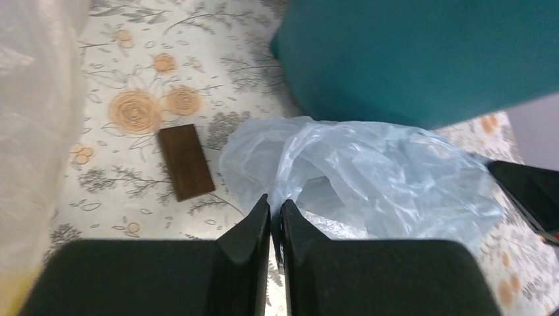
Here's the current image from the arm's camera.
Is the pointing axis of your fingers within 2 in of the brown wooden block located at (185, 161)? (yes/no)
no
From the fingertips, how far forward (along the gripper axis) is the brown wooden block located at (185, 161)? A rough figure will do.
approx. 6 cm
